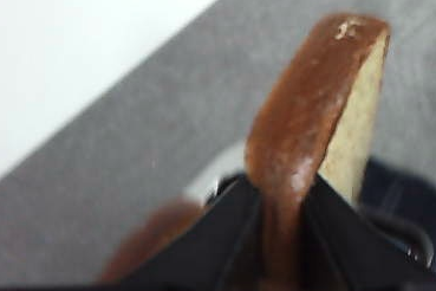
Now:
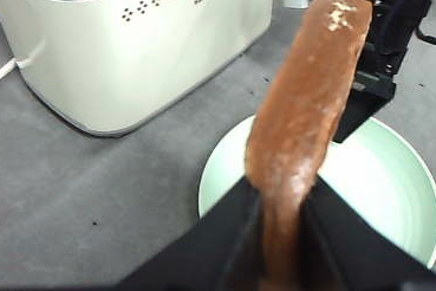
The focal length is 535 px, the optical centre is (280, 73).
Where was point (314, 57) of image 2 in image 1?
moved
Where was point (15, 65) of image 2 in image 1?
out of view
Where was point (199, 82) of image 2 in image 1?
out of view
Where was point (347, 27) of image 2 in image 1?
moved
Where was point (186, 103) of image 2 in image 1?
out of view
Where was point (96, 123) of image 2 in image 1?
out of view
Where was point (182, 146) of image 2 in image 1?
out of view
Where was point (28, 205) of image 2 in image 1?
out of view
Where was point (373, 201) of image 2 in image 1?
out of view
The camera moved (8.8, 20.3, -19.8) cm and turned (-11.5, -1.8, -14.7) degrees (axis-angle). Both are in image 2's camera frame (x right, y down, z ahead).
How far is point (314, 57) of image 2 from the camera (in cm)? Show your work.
Same point in image 1: it moved, so can't triangulate
Depth ≈ 12.7 cm
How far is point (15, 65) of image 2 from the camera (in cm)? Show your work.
Same point in image 1: out of view, so can't triangulate
Depth ≈ 54.9 cm
